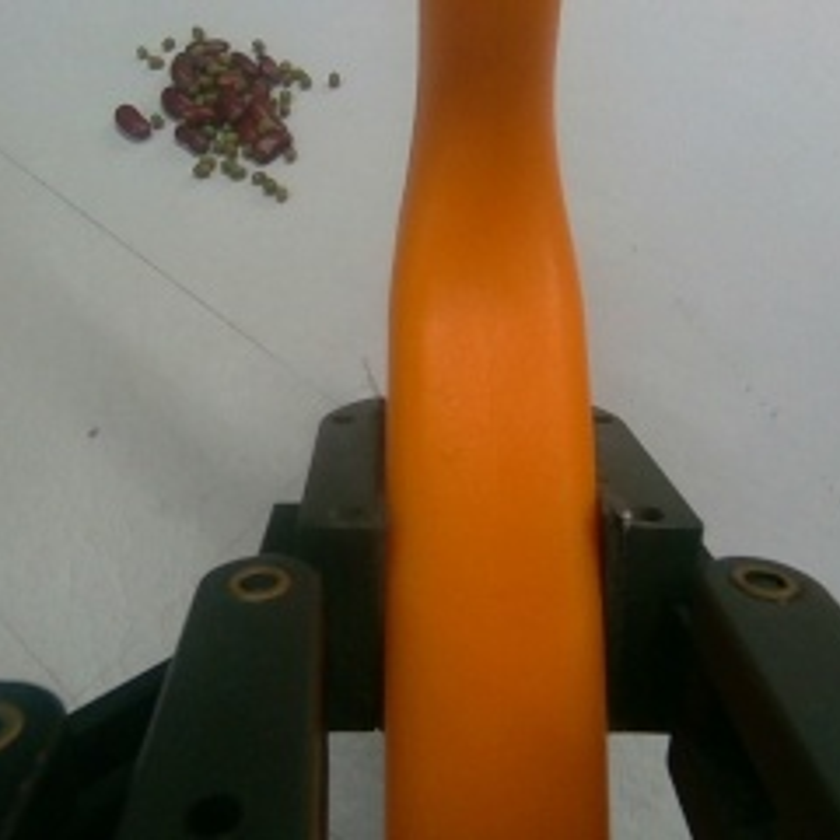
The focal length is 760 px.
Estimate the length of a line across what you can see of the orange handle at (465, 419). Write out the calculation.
Physical span ≈ 2.3 cm
Endpoints: (390, 419), (589, 419)
Span in the image = 589 - 390 = 199 px
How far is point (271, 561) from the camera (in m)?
0.07
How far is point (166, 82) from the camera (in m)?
0.27
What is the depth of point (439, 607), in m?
0.08
